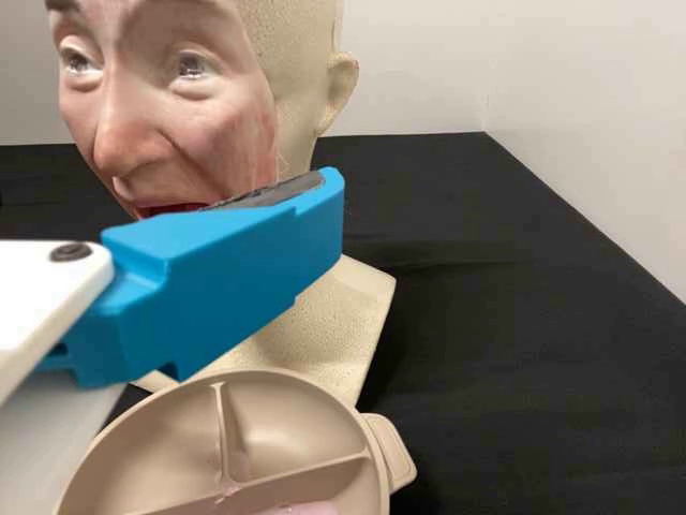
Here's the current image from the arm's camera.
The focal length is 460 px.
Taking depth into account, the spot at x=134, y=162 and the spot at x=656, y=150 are 51.3 cm apart.
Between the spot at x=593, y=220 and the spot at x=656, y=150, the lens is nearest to the spot at x=656, y=150.
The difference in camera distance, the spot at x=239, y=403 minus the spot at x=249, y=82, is 9.6 cm.
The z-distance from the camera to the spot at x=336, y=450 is 29.5 cm.
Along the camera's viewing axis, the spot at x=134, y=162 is 21.9 cm out.
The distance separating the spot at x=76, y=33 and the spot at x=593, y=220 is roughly 58.9 cm.
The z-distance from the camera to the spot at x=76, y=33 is 21.8 cm.
